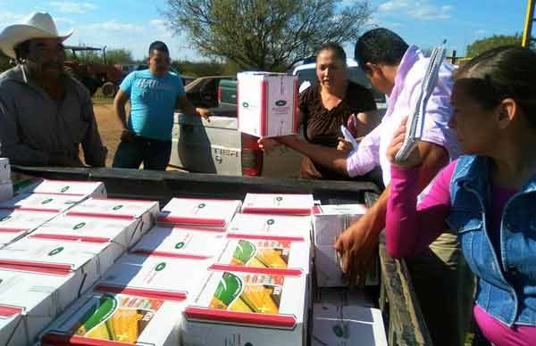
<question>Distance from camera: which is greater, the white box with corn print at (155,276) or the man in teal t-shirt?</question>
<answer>man in teal t-shirt</answer>
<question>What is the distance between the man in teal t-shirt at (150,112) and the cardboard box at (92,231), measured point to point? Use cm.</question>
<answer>239</answer>
